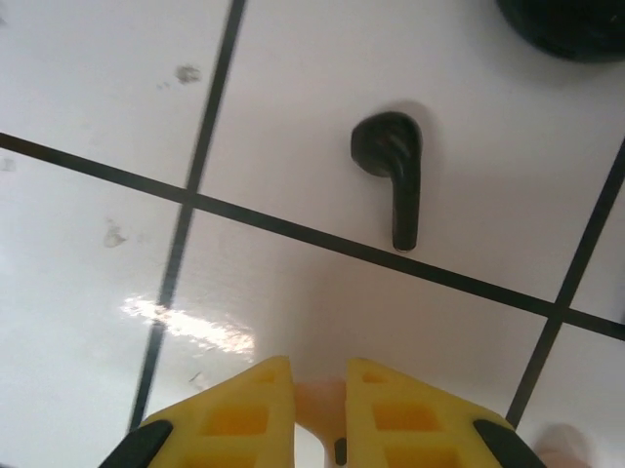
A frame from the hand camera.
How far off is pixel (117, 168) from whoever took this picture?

10.2 cm

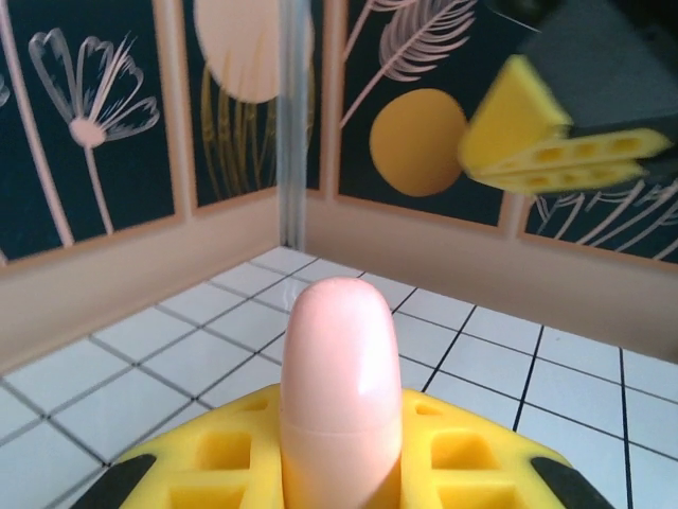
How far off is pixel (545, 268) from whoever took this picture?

66.7 cm

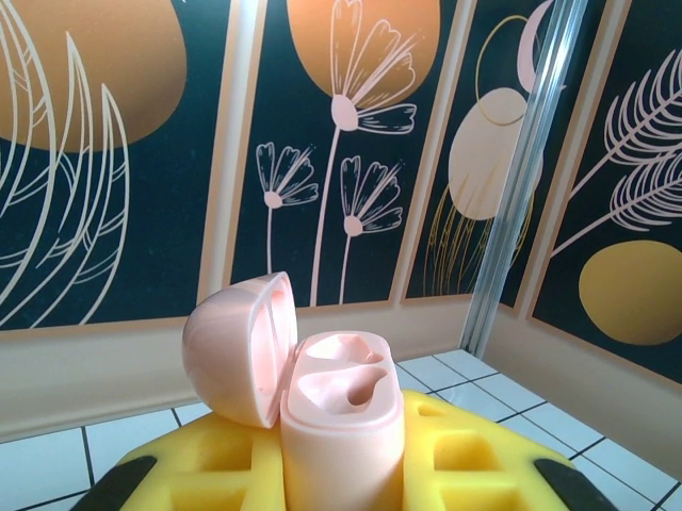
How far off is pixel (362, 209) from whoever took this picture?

67.0 cm

